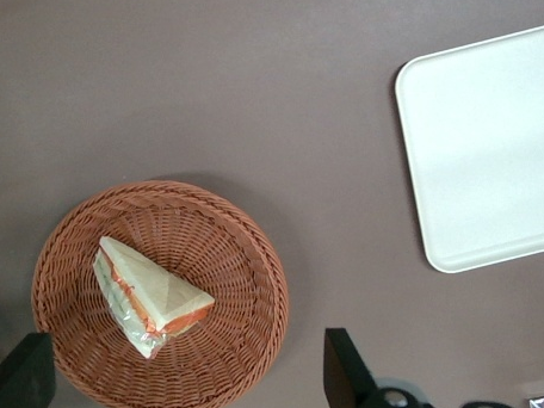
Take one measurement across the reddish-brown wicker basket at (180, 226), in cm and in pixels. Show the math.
Real span ≈ 28.9 cm
Edges: (32, 300), (286, 300)
Span in the image = 286 − 32 = 254 px
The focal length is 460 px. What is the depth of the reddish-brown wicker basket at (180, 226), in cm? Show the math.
Depth = focal length × real span ÷ span in the image = 460 × 28.9 ÷ 254 = 52.3 cm
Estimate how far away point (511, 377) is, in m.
0.60
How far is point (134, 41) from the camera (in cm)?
52.4
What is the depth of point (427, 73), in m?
0.53
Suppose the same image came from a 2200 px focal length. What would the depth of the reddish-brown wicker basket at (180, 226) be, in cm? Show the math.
Depth = focal length × real span ÷ span in the image = 2200 × 28.9 ÷ 254 = 250.3 cm
